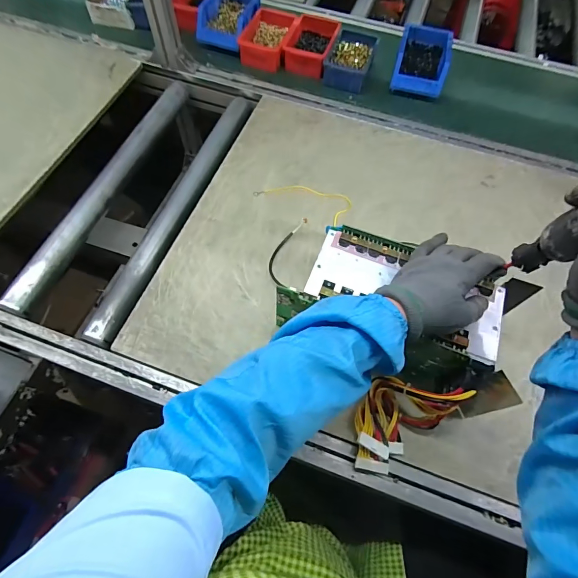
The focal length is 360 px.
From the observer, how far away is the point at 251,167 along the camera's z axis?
67.0 cm

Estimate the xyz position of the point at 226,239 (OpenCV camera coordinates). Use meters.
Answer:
(-0.104, -0.083, 0.599)

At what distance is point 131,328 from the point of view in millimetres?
524

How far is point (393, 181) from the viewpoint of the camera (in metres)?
0.666

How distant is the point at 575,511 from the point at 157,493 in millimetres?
292

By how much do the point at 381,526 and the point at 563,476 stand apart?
0.483 meters

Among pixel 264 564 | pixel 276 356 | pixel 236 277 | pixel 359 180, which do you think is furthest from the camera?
pixel 359 180

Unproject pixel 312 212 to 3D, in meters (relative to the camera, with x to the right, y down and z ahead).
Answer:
(0.042, -0.134, 0.627)

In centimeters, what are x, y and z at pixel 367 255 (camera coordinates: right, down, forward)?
(9.9, -4.3, 45.6)

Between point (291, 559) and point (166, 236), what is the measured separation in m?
0.507

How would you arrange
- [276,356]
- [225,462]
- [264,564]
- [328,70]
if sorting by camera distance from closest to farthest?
1. [225,462]
2. [276,356]
3. [264,564]
4. [328,70]

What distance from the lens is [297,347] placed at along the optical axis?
0.324 meters

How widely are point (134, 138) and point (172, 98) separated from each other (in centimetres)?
15.0

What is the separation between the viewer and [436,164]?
69.4 centimetres

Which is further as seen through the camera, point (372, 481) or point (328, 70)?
point (328, 70)

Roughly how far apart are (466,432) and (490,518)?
99mm

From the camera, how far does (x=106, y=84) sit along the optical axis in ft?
2.479

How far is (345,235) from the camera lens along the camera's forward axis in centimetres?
46.3

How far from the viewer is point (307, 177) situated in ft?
2.176

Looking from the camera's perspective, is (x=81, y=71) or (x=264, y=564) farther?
(x=81, y=71)

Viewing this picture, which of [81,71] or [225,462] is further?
[81,71]

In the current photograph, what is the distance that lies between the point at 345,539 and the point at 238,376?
0.555m

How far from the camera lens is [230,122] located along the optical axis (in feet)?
2.439
